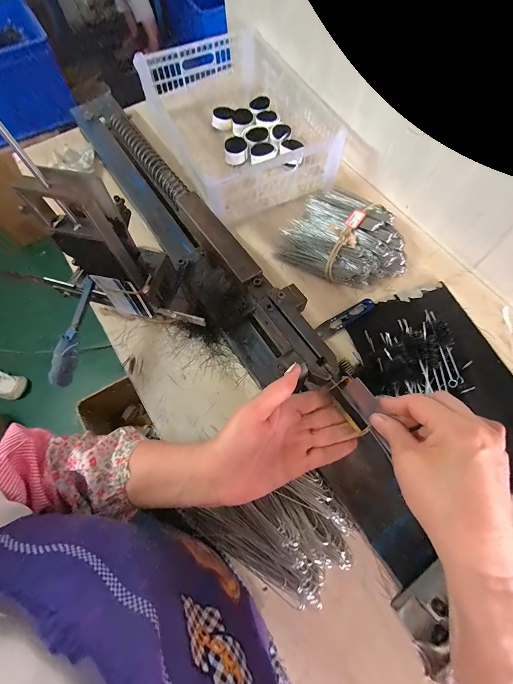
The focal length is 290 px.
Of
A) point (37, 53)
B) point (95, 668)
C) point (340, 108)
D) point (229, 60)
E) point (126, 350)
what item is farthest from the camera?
point (37, 53)

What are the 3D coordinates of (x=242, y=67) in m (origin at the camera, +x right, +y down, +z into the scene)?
(-0.031, -0.620, 0.652)

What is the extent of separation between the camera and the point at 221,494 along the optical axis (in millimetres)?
248

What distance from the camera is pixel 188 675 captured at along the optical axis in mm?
174

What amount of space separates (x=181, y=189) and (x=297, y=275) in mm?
236

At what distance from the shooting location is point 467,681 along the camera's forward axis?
17.8 cm

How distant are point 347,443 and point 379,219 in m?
0.412

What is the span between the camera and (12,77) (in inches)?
32.64

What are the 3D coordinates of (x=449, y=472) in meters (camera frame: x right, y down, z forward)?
(0.129, 0.087, 0.193)

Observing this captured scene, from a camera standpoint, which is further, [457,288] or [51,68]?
[51,68]

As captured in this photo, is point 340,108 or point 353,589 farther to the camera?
point 340,108

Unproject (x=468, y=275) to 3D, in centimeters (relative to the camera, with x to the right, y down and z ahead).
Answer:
(38.6, -12.2, 52.8)

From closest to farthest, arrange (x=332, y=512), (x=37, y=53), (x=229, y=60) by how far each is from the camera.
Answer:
(x=332, y=512)
(x=229, y=60)
(x=37, y=53)

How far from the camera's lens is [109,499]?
0.267 m

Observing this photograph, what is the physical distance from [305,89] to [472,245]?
422mm

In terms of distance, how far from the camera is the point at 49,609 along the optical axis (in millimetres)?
153

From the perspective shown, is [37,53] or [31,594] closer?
[31,594]

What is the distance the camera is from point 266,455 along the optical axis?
10.26 inches

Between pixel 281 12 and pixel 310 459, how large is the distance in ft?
2.512

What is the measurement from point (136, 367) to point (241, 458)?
0.293 meters

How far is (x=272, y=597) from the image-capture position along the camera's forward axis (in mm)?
355

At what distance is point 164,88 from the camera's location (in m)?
0.624

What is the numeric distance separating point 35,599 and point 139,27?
205.3 cm
